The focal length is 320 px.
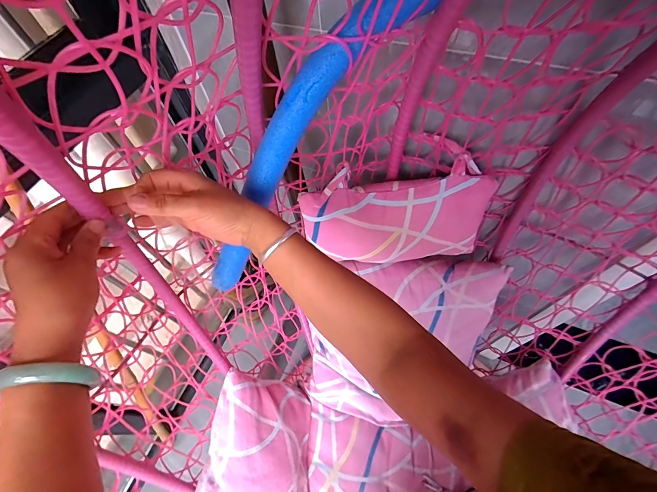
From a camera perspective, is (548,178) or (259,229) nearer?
(259,229)

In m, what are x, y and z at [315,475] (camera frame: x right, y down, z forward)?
(-0.028, 0.483, 0.682)

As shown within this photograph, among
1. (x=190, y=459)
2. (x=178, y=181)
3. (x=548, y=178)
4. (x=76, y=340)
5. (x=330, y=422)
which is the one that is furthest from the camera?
(x=330, y=422)

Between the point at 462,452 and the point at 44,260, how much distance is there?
0.344 metres

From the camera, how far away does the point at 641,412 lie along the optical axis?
0.573 m

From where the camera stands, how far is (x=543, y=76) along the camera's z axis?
0.335 m

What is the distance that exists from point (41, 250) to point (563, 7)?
17.69 inches

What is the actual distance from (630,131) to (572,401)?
0.538 m

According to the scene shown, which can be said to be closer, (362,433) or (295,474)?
(295,474)

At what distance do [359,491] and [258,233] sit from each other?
2.117 feet

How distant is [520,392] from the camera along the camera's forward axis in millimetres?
629

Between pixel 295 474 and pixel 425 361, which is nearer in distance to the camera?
pixel 425 361

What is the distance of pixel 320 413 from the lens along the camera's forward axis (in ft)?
2.384

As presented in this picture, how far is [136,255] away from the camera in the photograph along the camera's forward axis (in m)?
0.405

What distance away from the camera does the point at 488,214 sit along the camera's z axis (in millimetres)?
624

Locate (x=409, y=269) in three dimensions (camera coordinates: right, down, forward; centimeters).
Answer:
(17.1, 4.9, 68.2)

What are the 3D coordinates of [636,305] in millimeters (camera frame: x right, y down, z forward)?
(515, 99, 541)

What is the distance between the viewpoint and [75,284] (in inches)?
10.18

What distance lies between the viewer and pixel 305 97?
1.052 ft

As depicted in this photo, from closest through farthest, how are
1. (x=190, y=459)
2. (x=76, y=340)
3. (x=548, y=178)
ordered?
(x=76, y=340) < (x=548, y=178) < (x=190, y=459)

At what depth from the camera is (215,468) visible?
23.10 inches

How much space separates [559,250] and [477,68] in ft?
1.363

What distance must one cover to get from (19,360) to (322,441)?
0.622 meters
